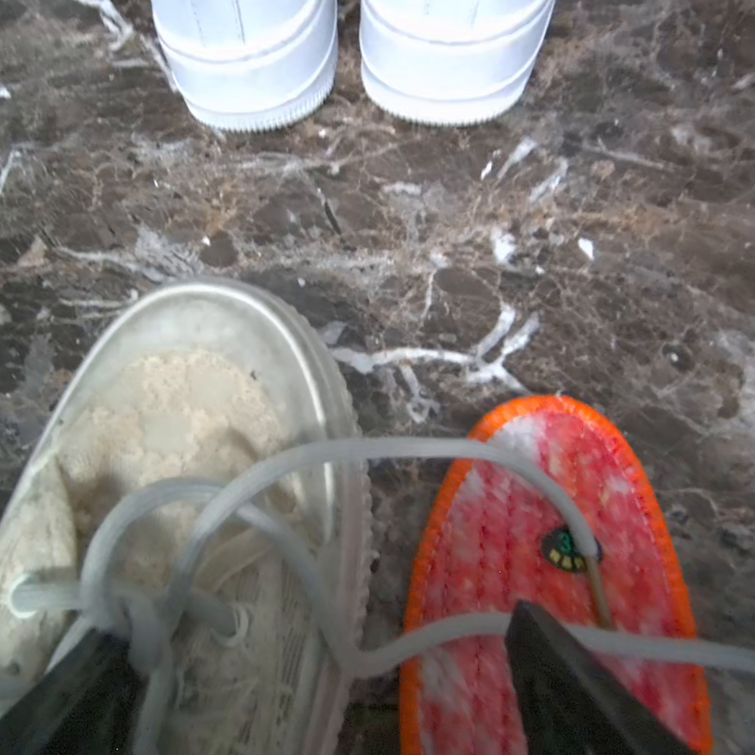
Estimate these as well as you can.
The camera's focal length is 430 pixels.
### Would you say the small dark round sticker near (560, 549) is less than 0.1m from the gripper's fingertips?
Yes

